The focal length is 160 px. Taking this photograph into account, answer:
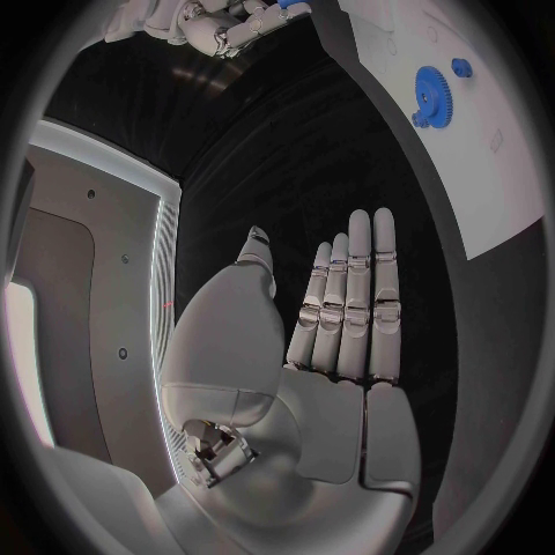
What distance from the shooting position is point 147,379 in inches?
36.56

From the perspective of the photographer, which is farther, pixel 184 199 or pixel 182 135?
pixel 184 199

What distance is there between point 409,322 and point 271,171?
2.667ft

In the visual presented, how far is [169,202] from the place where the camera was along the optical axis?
136.2 centimetres

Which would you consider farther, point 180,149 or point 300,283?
point 180,149

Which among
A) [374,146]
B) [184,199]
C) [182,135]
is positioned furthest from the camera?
[184,199]

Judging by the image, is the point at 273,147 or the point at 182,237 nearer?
the point at 273,147

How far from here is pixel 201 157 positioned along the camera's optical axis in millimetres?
1277

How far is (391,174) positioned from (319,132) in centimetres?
38.1

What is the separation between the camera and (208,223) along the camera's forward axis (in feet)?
3.351

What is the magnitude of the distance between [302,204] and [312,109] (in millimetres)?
488

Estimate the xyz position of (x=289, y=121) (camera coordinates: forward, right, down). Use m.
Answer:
(0.729, 0.060, -0.716)

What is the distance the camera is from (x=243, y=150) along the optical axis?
912 millimetres

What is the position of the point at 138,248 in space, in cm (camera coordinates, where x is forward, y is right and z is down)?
(106.7, -127.1, -21.8)

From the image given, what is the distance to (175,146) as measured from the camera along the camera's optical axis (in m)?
1.134

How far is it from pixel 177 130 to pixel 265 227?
1.252m

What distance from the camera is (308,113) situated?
0.668 meters

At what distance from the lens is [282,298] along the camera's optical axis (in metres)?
0.649

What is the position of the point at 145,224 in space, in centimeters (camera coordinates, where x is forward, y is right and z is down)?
(113.5, -127.1, -40.5)

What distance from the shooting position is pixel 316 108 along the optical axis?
2.108 ft

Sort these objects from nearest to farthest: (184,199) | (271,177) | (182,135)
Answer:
(271,177)
(182,135)
(184,199)

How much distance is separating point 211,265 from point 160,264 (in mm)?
711

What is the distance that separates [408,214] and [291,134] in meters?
0.654
